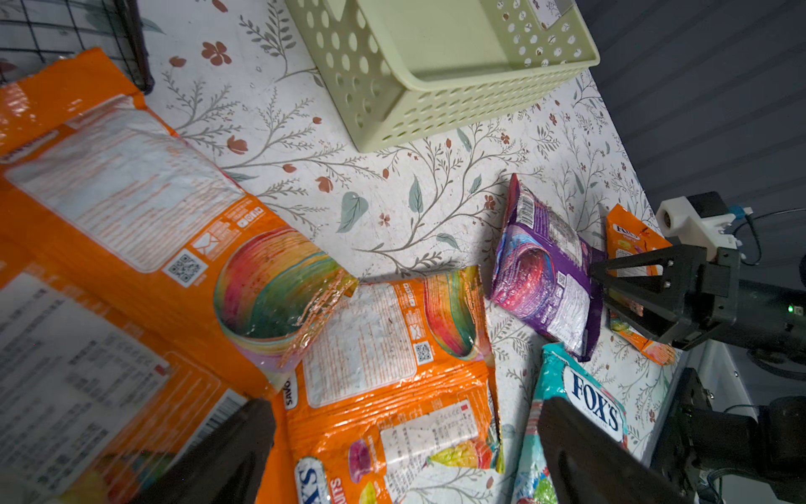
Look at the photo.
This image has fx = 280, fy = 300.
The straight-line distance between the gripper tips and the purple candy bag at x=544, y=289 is 20 centimeters.
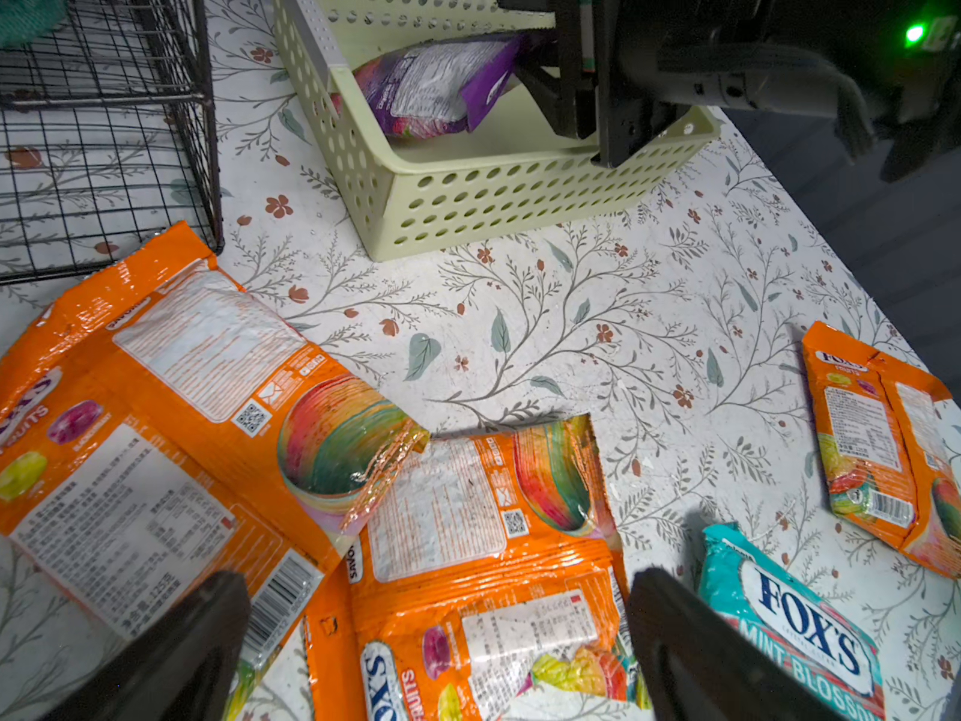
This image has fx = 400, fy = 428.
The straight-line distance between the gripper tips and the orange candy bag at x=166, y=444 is 13 centimeters.
